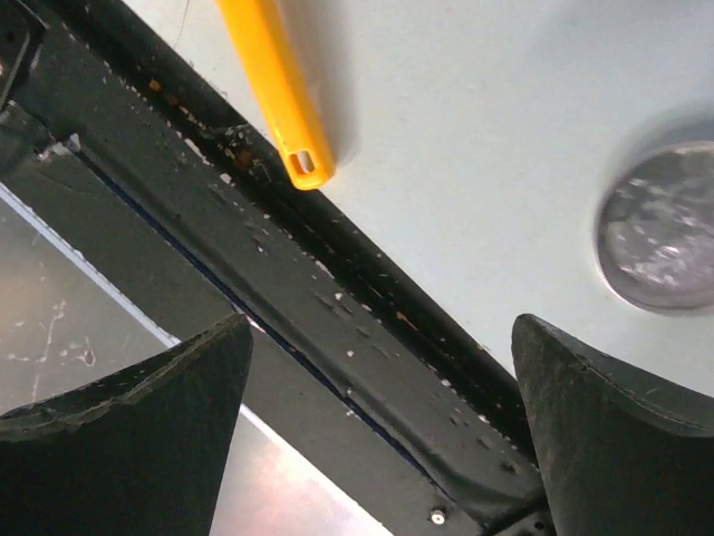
(1) How far do you reckon point (141, 128) is from point (520, 67)?
A: 6 centimeters
B: 43 centimeters
C: 11 centimeters
D: 22 centimeters
Solution: D
(2) depth check: point (614, 223) vs point (70, 166), which is farther
A: point (70, 166)
B: point (614, 223)
Solution: A
(3) Looking at this photo, what's the depth of point (141, 128)?
A: 29 centimeters
B: 51 centimeters
C: 90 centimeters
Solution: A
(4) the depth at point (65, 115)?
A: 84 centimeters
B: 60 centimeters
C: 42 centimeters
D: 30 centimeters
Solution: D
(5) Camera distance of point (520, 67)?
A: 87 centimeters
B: 35 centimeters
C: 23 centimeters
D: 55 centimeters
Solution: C
